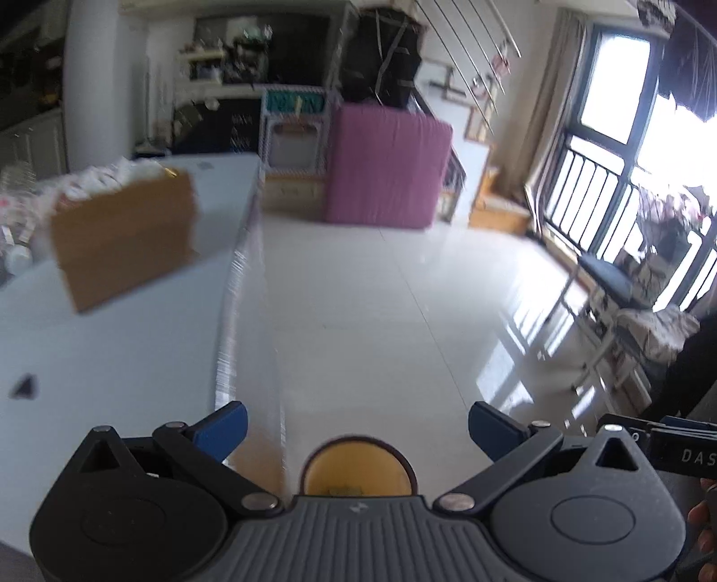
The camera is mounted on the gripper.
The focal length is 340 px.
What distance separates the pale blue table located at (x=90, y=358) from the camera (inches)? ~7.2 inches
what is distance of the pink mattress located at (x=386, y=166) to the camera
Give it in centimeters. ~183.3 centimeters
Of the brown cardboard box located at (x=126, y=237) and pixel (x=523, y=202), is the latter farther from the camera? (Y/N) Y
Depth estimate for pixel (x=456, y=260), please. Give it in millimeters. ~2006 millimeters
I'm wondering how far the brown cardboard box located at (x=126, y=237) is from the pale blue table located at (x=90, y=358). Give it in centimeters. ~9.6 centimeters
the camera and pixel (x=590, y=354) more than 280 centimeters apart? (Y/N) N
